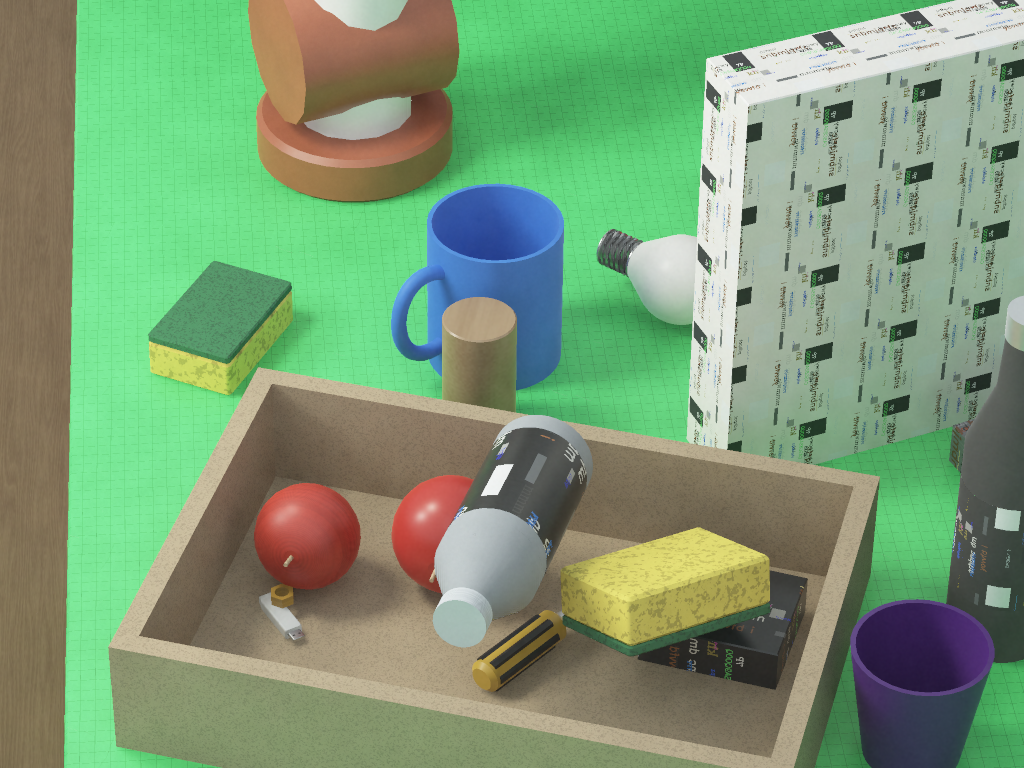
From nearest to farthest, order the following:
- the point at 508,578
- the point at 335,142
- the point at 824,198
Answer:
the point at 508,578, the point at 824,198, the point at 335,142

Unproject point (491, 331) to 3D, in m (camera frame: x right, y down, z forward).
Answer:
(-0.012, -0.032, 2.149)

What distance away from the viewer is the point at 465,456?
2115mm

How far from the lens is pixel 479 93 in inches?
98.76

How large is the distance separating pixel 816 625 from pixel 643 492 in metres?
0.18

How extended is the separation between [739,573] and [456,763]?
19.6cm

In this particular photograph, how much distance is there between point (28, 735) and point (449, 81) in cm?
100.8

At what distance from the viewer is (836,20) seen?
101.97 inches

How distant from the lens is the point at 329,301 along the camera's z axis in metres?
2.31

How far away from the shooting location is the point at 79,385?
2.24 metres

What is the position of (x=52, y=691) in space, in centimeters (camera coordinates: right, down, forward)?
(-41.7, 27.9, 321.6)

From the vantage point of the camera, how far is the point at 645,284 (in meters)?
2.27

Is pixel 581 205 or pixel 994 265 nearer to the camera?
pixel 994 265

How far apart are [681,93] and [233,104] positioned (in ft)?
1.04

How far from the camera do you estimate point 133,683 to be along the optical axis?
1.95 m

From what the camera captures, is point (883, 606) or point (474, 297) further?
point (474, 297)

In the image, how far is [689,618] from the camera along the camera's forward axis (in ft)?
6.44
